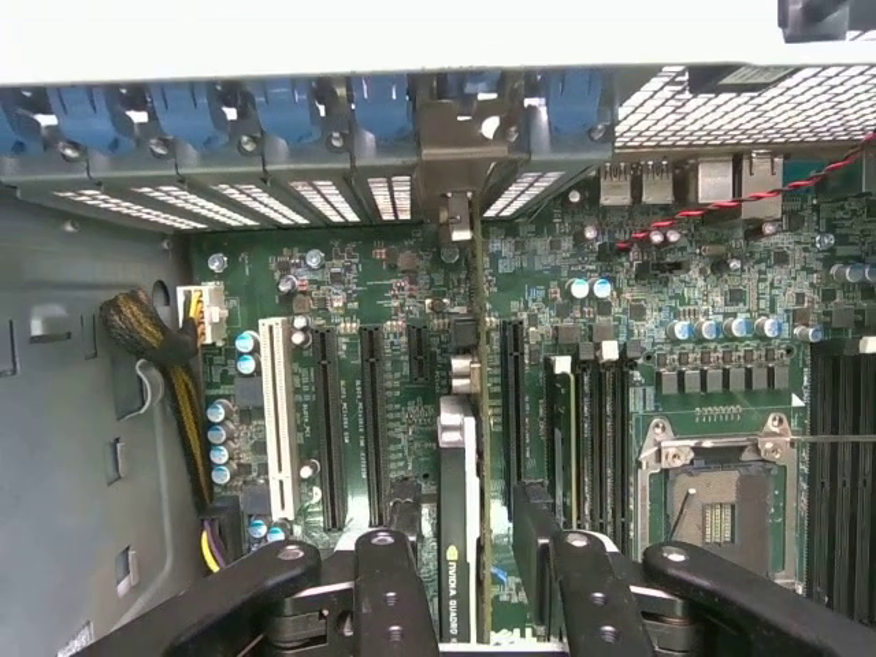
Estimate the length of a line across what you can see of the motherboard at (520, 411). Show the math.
Physical size ≈ 27.6 cm
Opposite edges: (208, 439), (822, 384)
Size in the image = √((822 − 208)² + (439 − 384)²) = 616 px
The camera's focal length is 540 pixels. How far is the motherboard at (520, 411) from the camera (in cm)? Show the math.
Distance = focal length × physical size ÷ size in the image = 540 × 27.6 ÷ 616 = 24.2 cm
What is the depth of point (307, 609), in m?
0.09
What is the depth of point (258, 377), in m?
0.23
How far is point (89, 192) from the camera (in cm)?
13.5
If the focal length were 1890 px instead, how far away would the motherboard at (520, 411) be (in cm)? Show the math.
Distance = focal length × physical size ÷ size in the image = 1890 × 27.6 ÷ 616 = 84.7 cm
